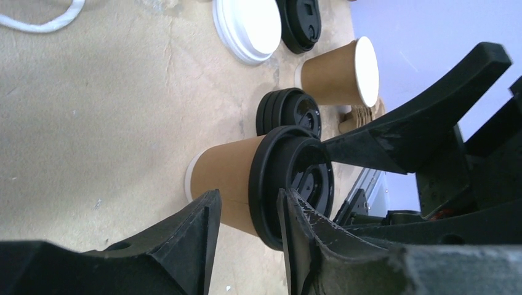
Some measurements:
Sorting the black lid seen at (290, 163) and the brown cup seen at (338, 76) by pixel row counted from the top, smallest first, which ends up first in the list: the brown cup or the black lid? the brown cup
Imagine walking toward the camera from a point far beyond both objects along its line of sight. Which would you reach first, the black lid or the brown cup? the brown cup
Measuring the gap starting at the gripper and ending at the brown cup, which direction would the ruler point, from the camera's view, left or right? right
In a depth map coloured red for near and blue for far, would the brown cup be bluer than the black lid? yes
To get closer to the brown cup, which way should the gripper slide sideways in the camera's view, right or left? right
